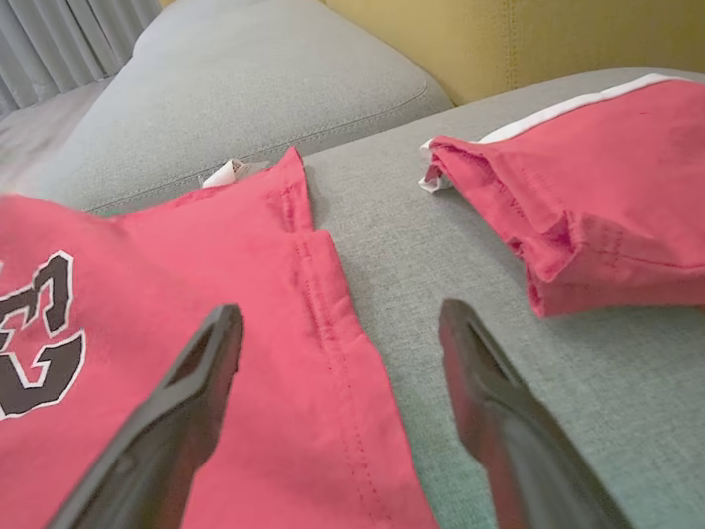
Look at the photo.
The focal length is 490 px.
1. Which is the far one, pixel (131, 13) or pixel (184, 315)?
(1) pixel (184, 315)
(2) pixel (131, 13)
2
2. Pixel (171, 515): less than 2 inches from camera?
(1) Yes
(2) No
2
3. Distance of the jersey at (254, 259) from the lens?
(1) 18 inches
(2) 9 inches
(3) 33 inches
2
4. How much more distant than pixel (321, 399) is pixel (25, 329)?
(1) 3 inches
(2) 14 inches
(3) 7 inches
1
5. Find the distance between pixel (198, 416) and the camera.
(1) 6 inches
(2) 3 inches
2
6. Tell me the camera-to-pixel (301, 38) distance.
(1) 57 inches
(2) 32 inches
2
